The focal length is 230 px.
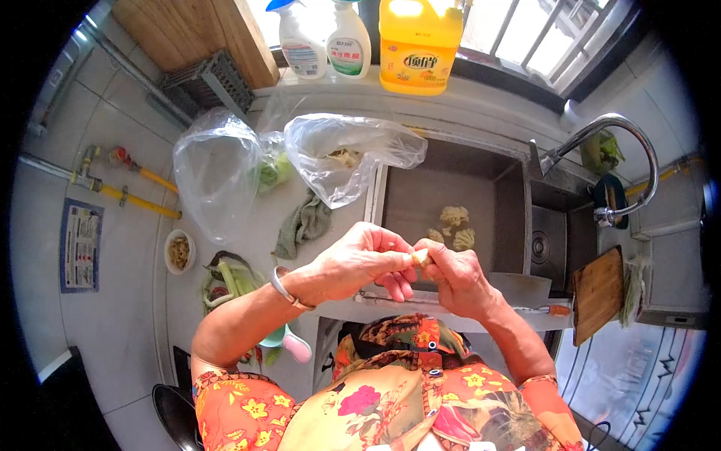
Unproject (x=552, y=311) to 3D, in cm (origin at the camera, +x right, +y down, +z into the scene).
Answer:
(47.9, 19.0, 42.9)

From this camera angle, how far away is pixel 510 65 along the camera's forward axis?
44.5 cm

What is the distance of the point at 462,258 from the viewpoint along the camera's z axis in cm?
24.6

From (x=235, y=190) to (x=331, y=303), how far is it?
32.9cm

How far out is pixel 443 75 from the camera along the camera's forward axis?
1.180ft

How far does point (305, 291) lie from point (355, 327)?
0.824ft

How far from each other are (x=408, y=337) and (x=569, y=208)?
0.778m

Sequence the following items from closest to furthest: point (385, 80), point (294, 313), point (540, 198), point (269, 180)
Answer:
point (294, 313)
point (385, 80)
point (269, 180)
point (540, 198)

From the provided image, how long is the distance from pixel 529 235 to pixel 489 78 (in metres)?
0.435

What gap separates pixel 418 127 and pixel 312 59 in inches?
12.10

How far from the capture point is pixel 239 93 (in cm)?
43.9

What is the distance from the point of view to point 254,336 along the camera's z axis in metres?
0.223

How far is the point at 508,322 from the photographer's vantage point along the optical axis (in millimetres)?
250

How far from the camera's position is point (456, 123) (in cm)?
51.4

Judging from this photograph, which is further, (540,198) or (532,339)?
(540,198)

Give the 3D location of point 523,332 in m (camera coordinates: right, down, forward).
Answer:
(0.218, 0.132, 0.245)

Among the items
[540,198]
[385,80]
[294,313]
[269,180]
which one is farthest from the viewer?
[540,198]

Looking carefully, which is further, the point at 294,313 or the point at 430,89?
the point at 430,89

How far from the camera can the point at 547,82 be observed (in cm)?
41.9

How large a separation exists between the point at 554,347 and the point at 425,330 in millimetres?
1535

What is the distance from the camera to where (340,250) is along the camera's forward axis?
0.219 metres

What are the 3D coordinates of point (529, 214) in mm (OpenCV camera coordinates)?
(419, -57, 483)

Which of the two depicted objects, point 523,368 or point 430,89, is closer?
point 523,368
